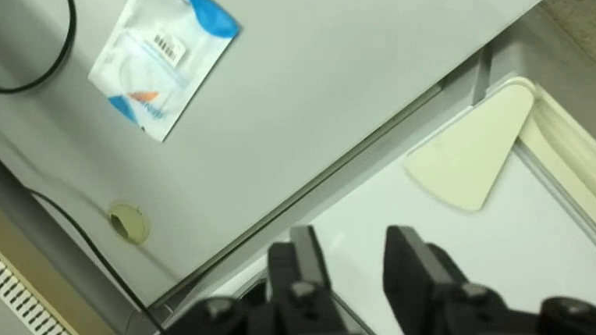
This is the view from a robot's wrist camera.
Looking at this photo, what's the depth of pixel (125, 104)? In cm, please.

78.7 centimeters.

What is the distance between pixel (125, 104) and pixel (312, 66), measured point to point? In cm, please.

27.8 centimeters.

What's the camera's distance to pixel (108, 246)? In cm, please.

88.5 centimeters.

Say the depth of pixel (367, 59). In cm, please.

65.9 centimeters.

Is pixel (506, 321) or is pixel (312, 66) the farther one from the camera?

Pixel (312, 66).

